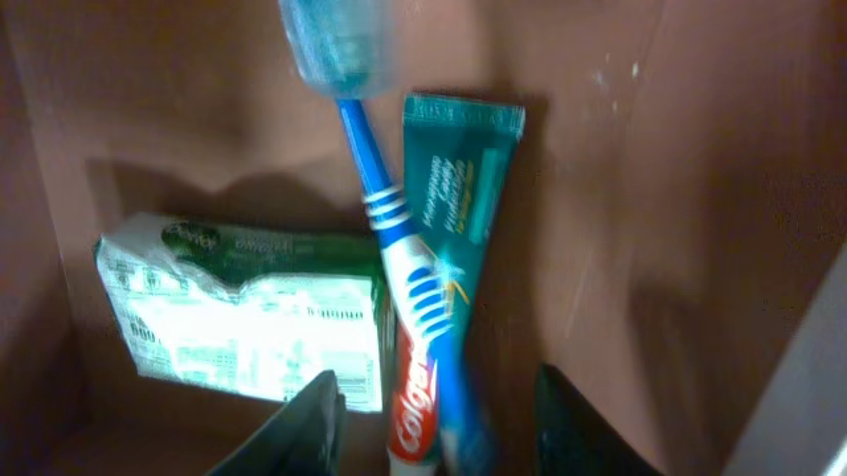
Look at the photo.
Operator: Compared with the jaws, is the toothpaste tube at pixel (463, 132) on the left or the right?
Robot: right
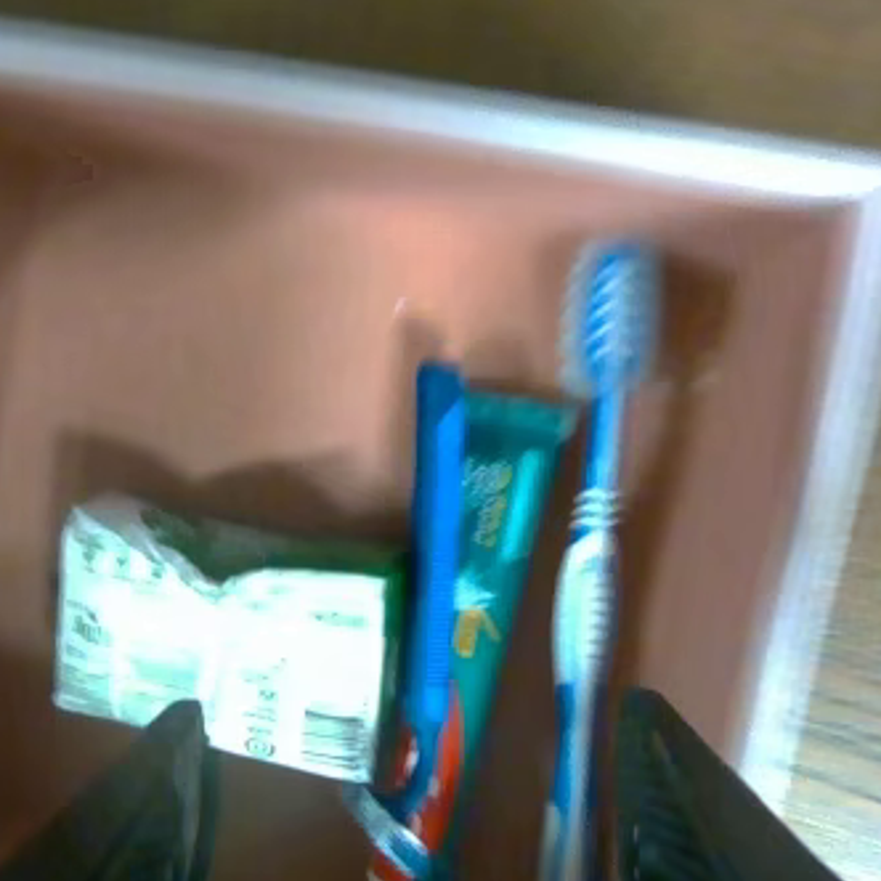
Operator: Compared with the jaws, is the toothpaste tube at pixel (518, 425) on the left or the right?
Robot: right
